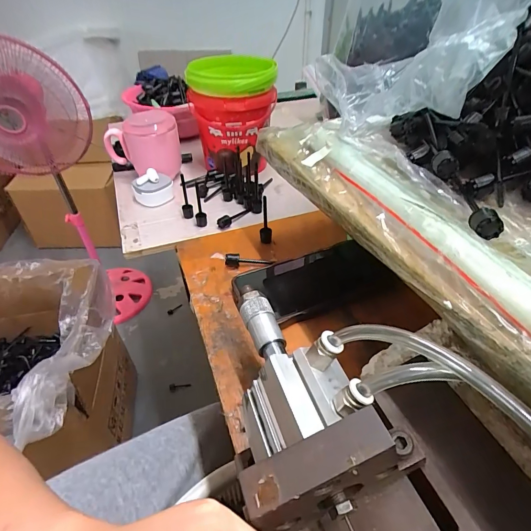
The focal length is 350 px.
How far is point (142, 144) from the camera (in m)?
0.500
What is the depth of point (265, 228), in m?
0.410
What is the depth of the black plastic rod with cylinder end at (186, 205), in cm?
46.8
